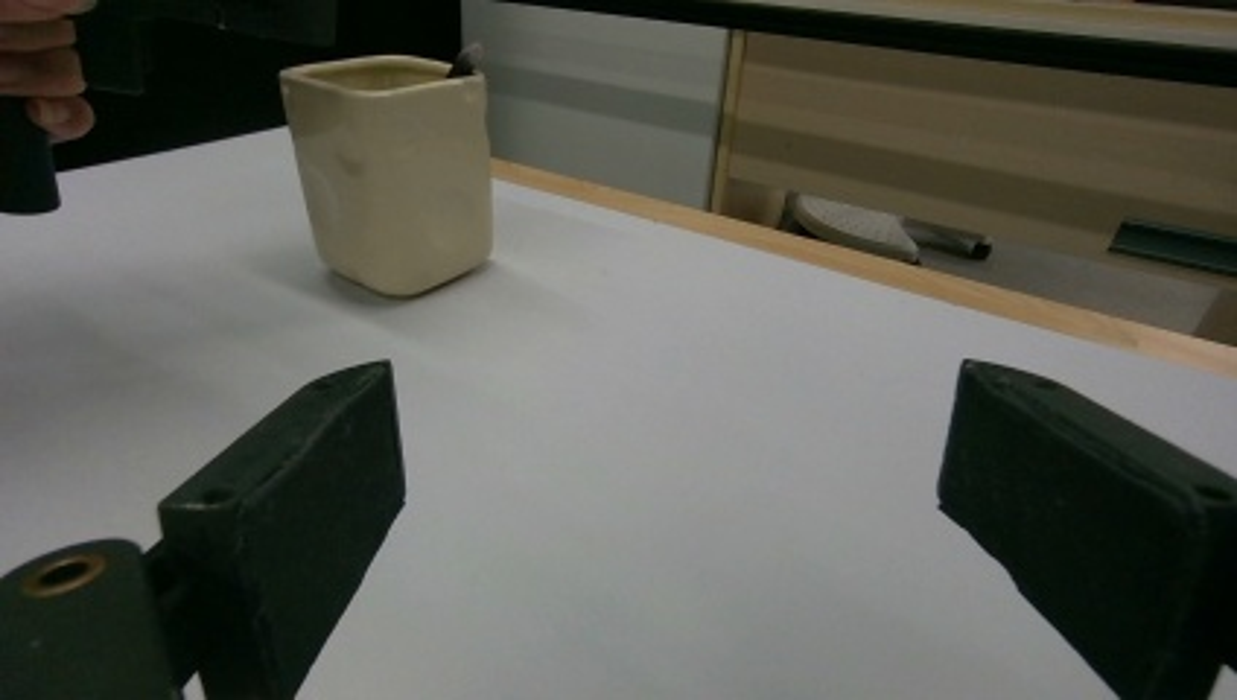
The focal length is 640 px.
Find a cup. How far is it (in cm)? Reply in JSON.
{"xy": [383, 118], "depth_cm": 28.5}
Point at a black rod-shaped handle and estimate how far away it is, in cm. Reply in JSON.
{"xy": [39, 193], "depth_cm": 25.2}
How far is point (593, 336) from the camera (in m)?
0.32
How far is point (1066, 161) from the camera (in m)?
1.18
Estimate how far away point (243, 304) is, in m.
0.33
